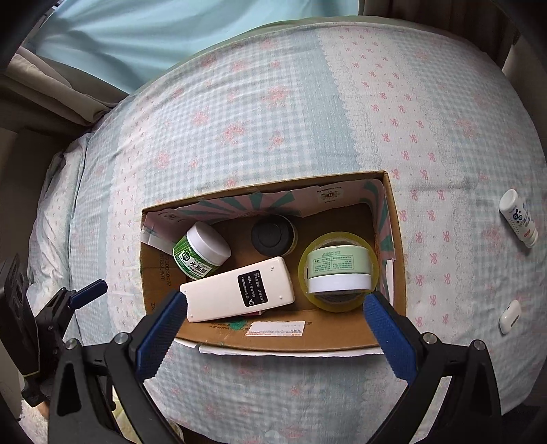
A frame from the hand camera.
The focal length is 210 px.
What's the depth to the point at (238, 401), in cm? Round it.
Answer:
Approximately 28 cm.
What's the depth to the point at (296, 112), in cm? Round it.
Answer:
Approximately 31 cm.
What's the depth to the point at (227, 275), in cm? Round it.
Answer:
Approximately 25 cm.
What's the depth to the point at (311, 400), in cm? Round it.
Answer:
Approximately 25 cm.
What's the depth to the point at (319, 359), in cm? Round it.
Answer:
Approximately 26 cm.
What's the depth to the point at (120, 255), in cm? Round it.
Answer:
Approximately 40 cm.
